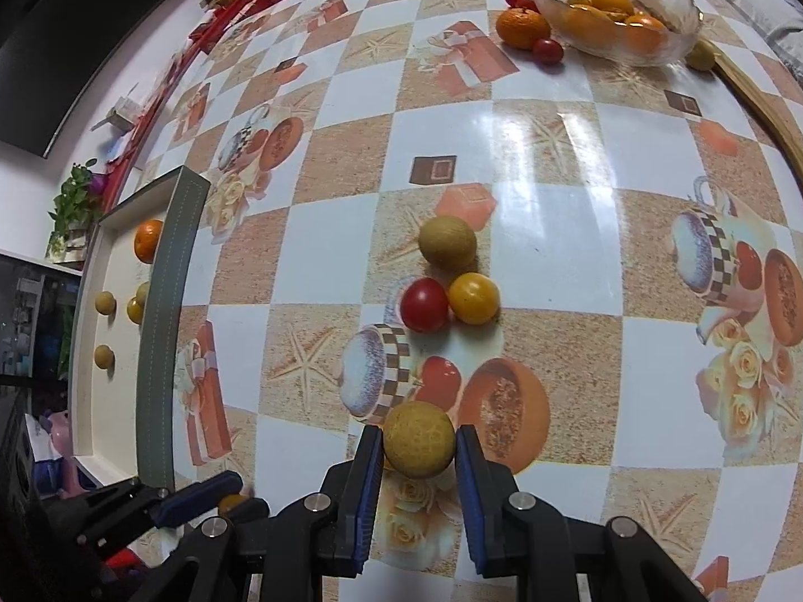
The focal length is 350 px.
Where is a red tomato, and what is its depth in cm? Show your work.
Pixel: (424, 302)
Opposite edges: (423, 277), (423, 332)
Apparent size = 332 - 277 = 55 px
Physical size: about 2.4 cm
Distance from the camera = focal length * physical size / apparent size = 350 * 2.4 / 55 = 15.3 cm
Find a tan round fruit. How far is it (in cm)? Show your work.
Pixel: (418, 431)
Opposite edges: (418, 401), (418, 478)
Apparent size = 478 - 401 = 77 px
Physical size: about 2.7 cm
Distance from the camera = focal length * physical size / apparent size = 350 * 2.7 / 77 = 12.3 cm
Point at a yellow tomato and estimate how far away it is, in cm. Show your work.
Pixel: (474, 297)
Opposite edges: (473, 272), (473, 324)
Apparent size = 324 - 272 = 52 px
Physical size: about 2.2 cm
Distance from the camera = focal length * physical size / apparent size = 350 * 2.2 / 52 = 14.8 cm
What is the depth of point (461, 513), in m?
0.15
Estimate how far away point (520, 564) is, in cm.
6.6
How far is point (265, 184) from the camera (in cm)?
21.3
